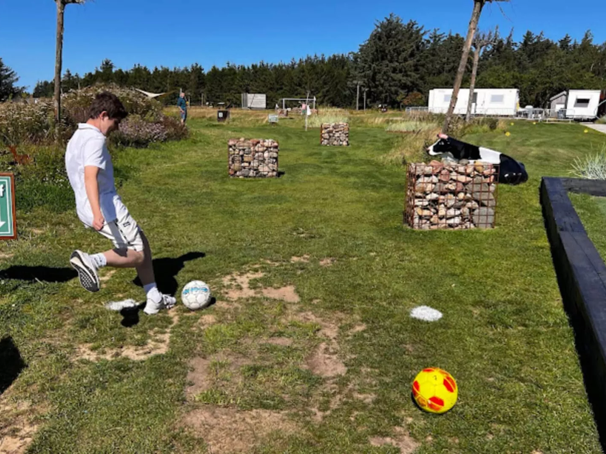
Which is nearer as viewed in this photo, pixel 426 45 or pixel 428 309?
pixel 428 309

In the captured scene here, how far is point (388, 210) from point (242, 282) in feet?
14.6

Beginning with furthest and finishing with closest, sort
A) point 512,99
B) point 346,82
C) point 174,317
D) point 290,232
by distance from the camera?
point 346,82 → point 512,99 → point 290,232 → point 174,317

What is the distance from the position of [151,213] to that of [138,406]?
5855mm

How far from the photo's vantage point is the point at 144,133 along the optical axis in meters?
17.0

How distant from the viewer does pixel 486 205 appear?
25.4 feet

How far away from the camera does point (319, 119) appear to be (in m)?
32.6

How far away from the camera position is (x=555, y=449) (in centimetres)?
276

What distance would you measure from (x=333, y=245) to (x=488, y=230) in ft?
8.82

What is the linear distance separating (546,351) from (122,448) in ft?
10.5

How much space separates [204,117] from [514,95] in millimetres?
29280

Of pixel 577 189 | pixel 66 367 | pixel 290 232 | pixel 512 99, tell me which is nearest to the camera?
pixel 66 367

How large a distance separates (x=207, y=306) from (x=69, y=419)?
1.85 meters

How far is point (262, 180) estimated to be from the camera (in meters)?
12.1

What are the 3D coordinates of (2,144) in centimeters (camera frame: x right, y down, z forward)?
(-752, -208, 1171)

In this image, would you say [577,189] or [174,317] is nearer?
[174,317]

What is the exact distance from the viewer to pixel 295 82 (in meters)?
69.8

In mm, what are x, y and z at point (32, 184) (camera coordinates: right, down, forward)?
(-5100, -796, 8834)

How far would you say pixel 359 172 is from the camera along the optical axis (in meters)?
13.6

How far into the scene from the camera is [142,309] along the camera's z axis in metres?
4.50

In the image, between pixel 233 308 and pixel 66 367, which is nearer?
pixel 66 367

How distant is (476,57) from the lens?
29271mm

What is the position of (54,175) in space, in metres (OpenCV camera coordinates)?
(-5.04, -1.05, 9.52)
